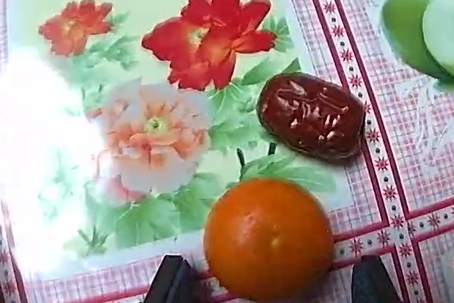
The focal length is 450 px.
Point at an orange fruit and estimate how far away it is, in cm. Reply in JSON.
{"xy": [266, 232], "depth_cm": 10.9}
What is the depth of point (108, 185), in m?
0.129
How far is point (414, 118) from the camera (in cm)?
14.7
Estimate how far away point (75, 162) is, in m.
0.129
